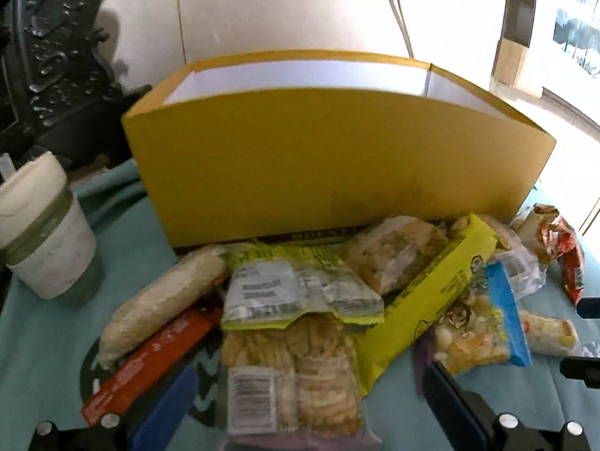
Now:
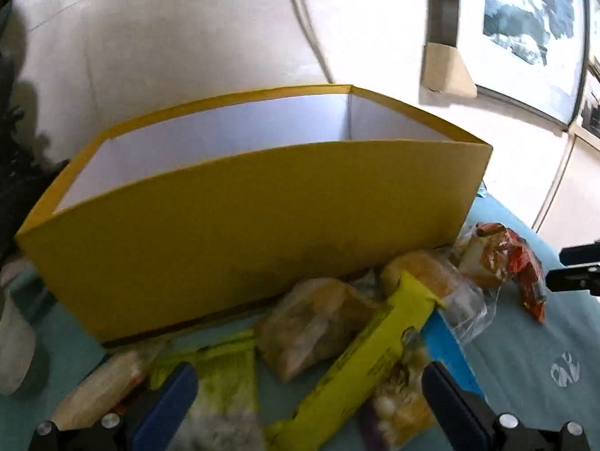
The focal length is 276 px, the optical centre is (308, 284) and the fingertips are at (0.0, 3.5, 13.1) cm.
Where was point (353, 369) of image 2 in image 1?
[429, 286]
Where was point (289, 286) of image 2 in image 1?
[371, 220]
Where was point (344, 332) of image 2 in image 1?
[426, 264]
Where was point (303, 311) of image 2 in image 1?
[394, 240]
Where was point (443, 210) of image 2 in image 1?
[507, 183]
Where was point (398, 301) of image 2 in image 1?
[469, 233]
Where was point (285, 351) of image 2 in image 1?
[379, 272]
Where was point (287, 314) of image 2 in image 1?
[379, 240]
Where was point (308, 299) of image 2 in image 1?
[399, 231]
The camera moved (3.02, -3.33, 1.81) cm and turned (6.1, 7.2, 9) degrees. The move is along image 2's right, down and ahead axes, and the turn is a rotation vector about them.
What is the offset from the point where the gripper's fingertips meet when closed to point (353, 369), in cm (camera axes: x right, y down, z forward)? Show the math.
Same point in image 1: (429, 286)
Lens distortion: small
Without the rotation = (429, 286) rotated by (-6.1, -7.2, -9) degrees = (391, 299)
Parallax in y = 299 - 369 = -70 px
Pixels from centre = 299 - 284 = 15 px
Depth = (focal length * move down - pixels from centre * move ahead) / parallax = (276 * (-3.33) - 15 * 1.81) / (-70) = (-919.08 - 27.15) / (-70) = -946.23 / (-70) = 13.5 cm
Right of the camera ≈ 2.3 cm
Down from the camera ≈ 4.3 cm
From the fingertips = (right, down, depth) - fingertips = (2.3, 4.3, 13.5) - (0.0, 3.5, 13.1) = (2.3, 0.8, 0.4) cm
Between the fingers? maybe
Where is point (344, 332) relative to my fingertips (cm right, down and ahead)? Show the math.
Same point in image 1: (426, 264)
Lens distortion: too large to triangulate
Depth by eye ≈ 15.3 cm
Right of the camera = (x - centre x) * depth / focal length = (344 - 308) * 15.3 / 276 = 2.0 cm
Down from the camera = (y - centre y) * depth / focal length = (332 - 284) * 15.3 / 276 = 2.7 cm
From the fingertips = (right, down, depth) - fingertips = (2.0, 2.7, 15.3) - (0.0, 3.5, 13.1) = (2.0, -0.8, 2.2) cm
Between the fingers? no
